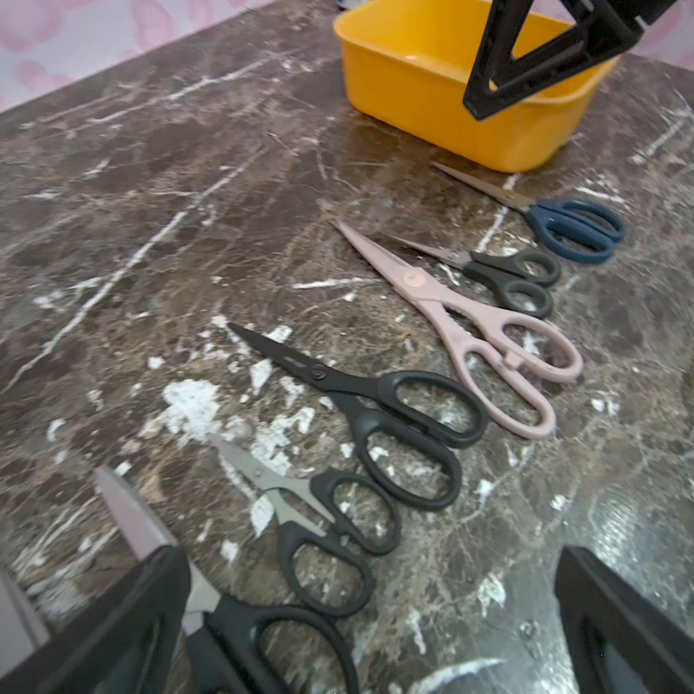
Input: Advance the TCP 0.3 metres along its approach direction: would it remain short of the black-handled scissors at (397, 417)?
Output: no
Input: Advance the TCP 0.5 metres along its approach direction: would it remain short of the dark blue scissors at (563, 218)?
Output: no
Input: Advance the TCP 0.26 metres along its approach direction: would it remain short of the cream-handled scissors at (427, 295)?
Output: no
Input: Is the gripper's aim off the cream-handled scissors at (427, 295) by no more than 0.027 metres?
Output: no
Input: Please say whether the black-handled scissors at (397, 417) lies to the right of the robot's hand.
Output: yes
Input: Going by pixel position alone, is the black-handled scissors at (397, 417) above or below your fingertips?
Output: The black-handled scissors at (397, 417) appears above the fingertips in the camera image.
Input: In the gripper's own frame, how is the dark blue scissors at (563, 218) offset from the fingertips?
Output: Move the gripper 15.0 centimetres right, 3.4 centimetres up and 25.1 centimetres forward.
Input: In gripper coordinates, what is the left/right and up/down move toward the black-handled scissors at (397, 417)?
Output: Shift 1.5 centimetres right and 4.7 centimetres down.
